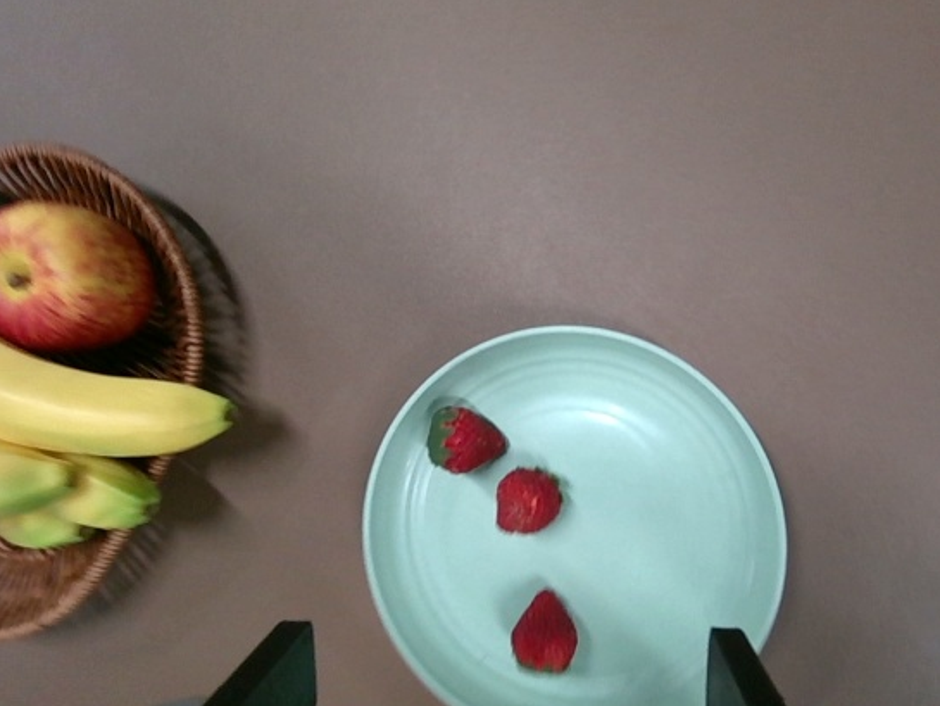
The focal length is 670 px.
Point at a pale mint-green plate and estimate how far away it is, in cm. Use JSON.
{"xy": [664, 546], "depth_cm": 32.0}
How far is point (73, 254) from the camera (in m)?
0.302
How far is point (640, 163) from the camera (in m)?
0.321
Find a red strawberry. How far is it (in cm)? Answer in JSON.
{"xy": [542, 637], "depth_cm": 31.2}
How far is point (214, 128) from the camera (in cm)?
36.2
